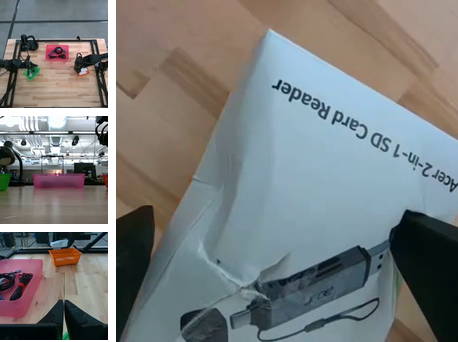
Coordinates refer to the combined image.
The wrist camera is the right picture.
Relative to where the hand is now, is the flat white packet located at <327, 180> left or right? Right
